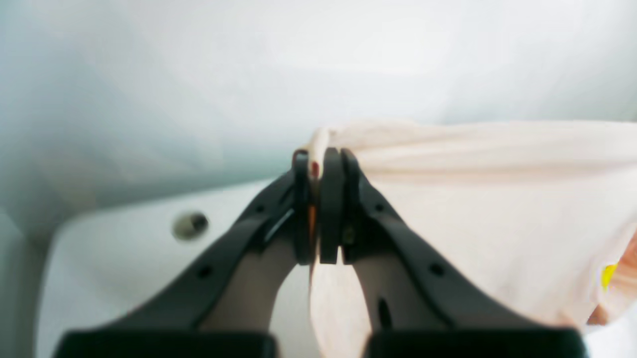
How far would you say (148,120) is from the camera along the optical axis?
0.46m

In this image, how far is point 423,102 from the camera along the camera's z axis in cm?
59.8

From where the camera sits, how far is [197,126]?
0.49 metres

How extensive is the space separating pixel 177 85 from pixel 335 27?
0.28 meters

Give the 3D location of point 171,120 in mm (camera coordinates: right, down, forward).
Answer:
(-267, -108, 472)

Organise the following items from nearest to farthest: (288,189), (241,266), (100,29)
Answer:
(241,266)
(288,189)
(100,29)

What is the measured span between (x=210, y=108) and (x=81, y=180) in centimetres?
28.1

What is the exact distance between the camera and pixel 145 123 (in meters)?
0.46

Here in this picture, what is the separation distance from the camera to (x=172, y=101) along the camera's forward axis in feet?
1.48

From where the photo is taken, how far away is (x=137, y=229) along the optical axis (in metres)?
0.49

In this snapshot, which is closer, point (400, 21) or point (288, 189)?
point (288, 189)

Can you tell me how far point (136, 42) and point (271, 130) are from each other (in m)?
0.25

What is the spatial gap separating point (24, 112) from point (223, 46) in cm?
31.5

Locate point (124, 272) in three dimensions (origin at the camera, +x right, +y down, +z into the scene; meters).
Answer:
(-0.327, 0.148, 0.439)

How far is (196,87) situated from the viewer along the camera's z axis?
448 mm

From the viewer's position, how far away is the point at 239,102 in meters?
0.49

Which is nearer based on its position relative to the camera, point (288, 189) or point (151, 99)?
point (288, 189)

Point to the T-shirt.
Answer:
(498,199)
